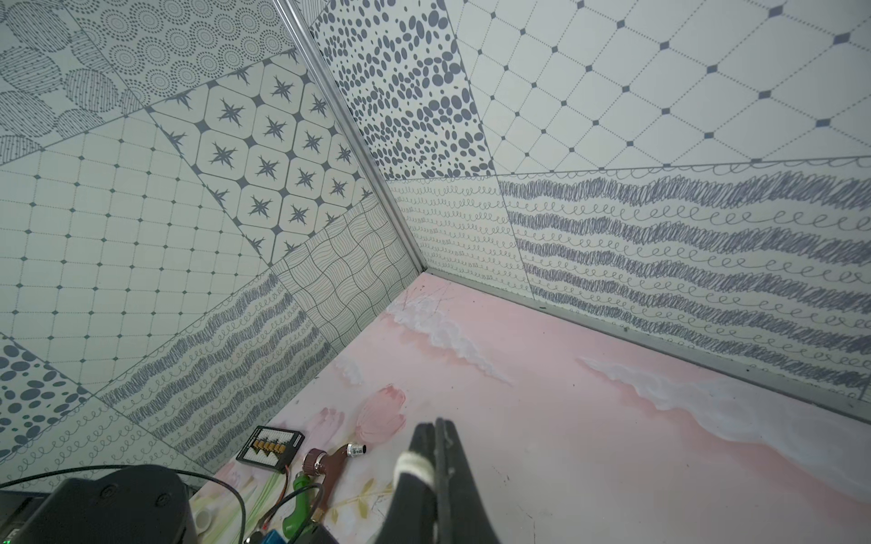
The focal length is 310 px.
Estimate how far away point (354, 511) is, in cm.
46.4
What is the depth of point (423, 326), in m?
0.72
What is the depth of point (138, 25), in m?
0.51
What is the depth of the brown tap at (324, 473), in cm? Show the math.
Physical size ~ 6.7 cm
Opposite edges: (304, 460), (336, 481)
Size in pixels = sqrt((336 - 304)**2 + (481 - 460)**2) = 38 px
Depth = focal length * physical size / size in pixels = 310 * 6.7 / 38 = 54.7 cm
